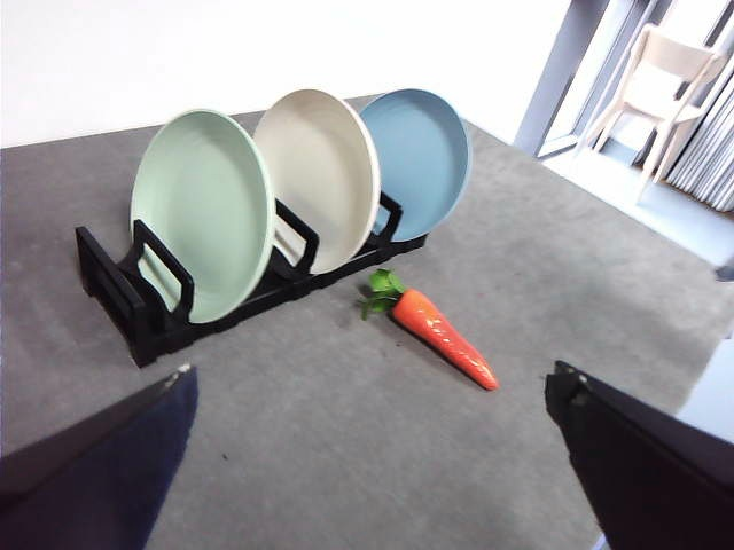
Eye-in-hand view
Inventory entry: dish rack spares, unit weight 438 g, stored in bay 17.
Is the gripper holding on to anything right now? No, its jaws are open and there is nothing between them but the bare surface.
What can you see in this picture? I can see three plates in a black rack, a carrot with a leafy top, a pale chair in the background and two dark gripper jaws.
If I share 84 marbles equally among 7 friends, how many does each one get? Each friend gets 12 marbles, since 84 divided by 7 is 12.
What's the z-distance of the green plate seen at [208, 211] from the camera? about 53.2 centimeters
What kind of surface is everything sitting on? The things are on a flat, grey, slightly mottled surface next to a white wall.
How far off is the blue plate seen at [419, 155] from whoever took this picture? about 68.7 centimeters
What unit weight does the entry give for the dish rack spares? 438 g
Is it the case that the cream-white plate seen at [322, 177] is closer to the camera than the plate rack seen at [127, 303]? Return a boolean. false
